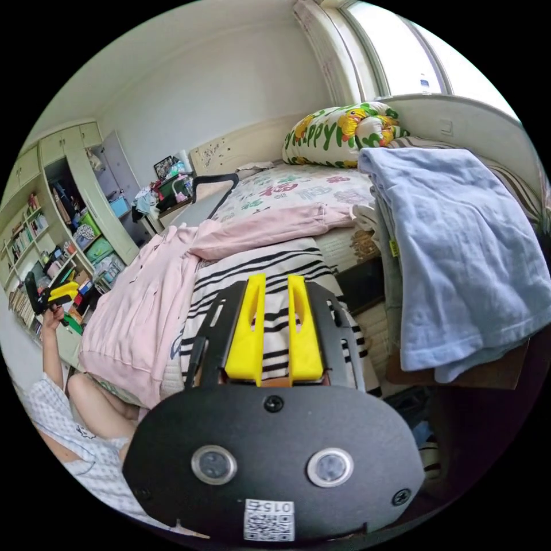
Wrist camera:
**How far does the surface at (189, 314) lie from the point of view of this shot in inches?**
12.5

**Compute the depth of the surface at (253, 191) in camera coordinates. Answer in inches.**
36.8

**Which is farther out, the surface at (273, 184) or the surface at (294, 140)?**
surface at (294, 140)

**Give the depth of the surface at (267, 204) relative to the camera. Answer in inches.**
25.4

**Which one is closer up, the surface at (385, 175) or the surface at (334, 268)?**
surface at (385, 175)

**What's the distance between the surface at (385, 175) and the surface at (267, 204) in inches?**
21.7

